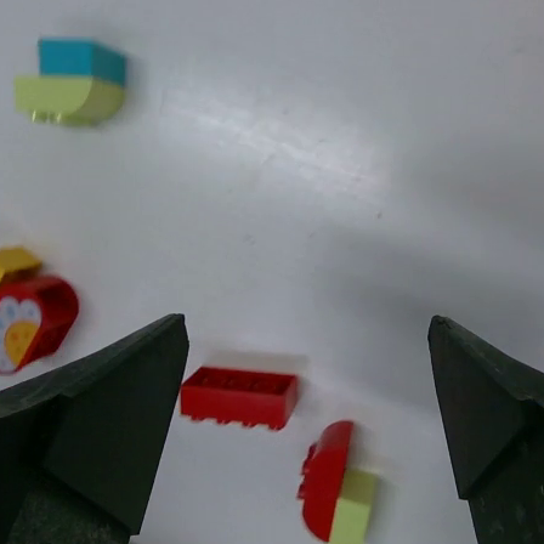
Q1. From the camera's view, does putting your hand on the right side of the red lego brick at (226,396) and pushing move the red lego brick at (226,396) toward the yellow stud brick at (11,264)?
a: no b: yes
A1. b

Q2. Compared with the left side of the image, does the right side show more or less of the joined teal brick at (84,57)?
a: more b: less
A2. b

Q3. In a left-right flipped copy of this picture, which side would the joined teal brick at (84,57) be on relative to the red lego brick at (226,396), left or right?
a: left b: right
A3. b

